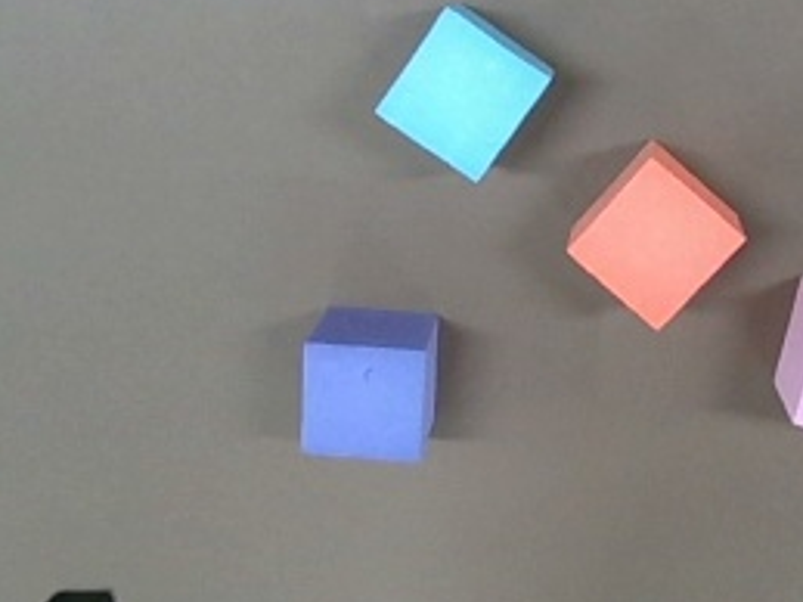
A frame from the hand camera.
- will need to grip the blue block located at column 469, row 82, how wide is it
- 5.8 cm wide.
- I'm curious how wide the orange block located at column 655, row 231 is.
- Around 6.4 cm, I'd say.
- Quick one: depth of the orange block located at column 655, row 231?
- Looks like 57.0 cm.
- Looking at this photo, what's the depth of the blue block located at column 469, row 82?
- Close to 56.1 cm.
